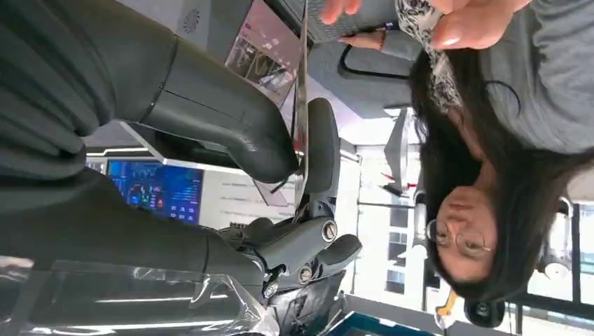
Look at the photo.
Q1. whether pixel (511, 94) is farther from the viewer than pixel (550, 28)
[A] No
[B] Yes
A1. [B]

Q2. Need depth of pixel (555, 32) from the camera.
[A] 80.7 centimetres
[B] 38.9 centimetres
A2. [B]

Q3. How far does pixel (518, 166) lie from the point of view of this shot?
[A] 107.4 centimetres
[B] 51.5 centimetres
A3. [B]

